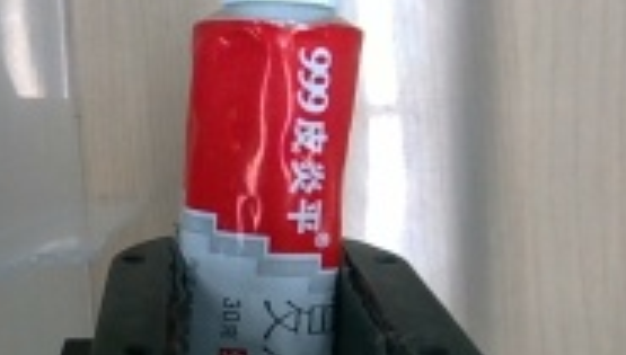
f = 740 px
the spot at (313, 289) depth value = 3.7 inches.
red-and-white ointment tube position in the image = (269, 167)
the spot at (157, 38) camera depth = 7.1 inches.
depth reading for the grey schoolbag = Not in view.
